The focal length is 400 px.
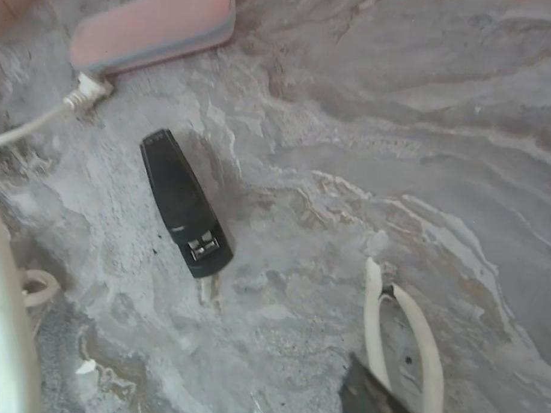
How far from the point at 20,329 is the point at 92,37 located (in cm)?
37.6

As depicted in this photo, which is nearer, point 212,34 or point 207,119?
point 207,119

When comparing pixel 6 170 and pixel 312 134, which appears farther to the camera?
pixel 6 170

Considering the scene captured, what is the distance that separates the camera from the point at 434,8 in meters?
0.348

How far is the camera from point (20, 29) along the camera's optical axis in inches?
19.58

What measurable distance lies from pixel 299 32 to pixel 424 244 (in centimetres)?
21.4

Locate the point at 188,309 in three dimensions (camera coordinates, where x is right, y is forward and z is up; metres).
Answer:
(-0.054, 0.245, -0.058)

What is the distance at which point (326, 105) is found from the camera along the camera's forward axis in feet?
1.027

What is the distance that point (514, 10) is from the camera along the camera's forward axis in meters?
0.330

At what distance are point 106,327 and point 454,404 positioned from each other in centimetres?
18.6

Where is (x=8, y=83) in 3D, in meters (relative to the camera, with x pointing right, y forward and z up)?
(-0.325, 0.426, 0.139)

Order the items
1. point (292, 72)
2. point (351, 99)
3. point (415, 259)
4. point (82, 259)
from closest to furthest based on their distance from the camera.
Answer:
point (415, 259) → point (82, 259) → point (351, 99) → point (292, 72)

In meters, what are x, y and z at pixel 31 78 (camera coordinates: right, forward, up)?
(-0.289, 0.419, 0.140)

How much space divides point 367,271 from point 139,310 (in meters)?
0.138

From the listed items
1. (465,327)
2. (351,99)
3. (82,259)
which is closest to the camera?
(465,327)

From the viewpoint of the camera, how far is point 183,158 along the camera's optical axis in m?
0.257

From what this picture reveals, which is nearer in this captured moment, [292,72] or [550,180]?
[550,180]

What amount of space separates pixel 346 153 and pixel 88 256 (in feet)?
0.636

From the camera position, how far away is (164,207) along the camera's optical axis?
23.3 centimetres

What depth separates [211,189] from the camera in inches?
11.35

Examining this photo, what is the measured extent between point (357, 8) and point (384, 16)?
27 millimetres

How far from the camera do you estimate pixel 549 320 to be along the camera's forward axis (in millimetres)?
219

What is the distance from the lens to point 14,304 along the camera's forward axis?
0.067 m
